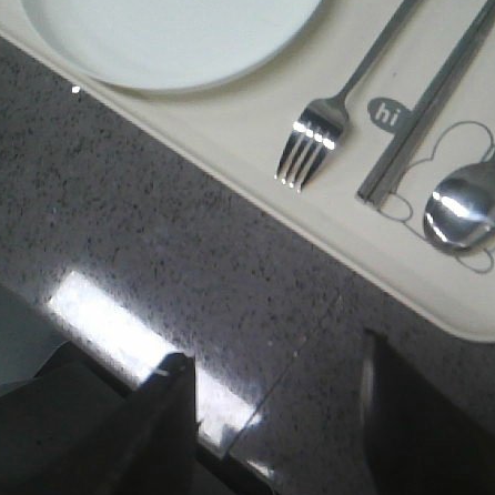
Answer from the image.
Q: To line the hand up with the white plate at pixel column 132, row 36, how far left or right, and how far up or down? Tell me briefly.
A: About 8.4 centimeters left and 6.9 centimeters up.
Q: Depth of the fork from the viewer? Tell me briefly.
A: Somewhere near 28.0 centimeters.
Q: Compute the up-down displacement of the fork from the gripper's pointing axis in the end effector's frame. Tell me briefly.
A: Nudge it 2.8 centimeters up.
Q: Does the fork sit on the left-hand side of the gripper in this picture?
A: nope
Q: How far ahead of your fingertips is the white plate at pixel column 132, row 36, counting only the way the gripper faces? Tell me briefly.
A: 23.7 centimeters ahead.
